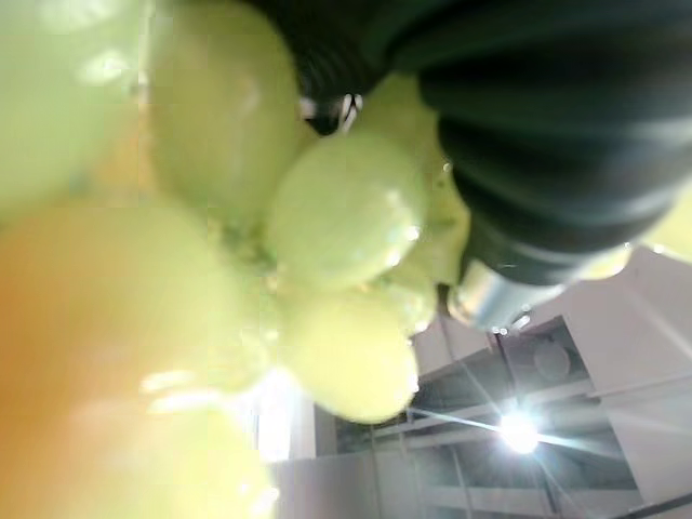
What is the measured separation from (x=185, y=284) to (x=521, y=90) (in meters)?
0.071

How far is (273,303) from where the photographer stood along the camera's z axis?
8.6cm

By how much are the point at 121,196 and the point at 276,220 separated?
0.108 feet

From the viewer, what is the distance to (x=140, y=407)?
6.9cm

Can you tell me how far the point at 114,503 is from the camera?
0.210ft

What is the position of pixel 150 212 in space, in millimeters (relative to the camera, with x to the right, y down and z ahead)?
(-45, -15, 75)

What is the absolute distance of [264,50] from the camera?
5.4cm

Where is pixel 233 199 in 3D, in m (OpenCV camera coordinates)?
(-0.029, -0.019, 0.080)

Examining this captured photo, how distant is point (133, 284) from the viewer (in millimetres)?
71

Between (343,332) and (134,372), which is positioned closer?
(134,372)

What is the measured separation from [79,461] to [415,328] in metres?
0.074

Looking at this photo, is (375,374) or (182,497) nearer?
(182,497)

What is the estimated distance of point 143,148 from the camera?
0.246 ft

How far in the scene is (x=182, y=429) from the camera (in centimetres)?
7.3

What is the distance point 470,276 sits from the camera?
7.6 cm

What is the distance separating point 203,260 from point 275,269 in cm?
1.6

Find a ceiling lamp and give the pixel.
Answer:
(520, 431)
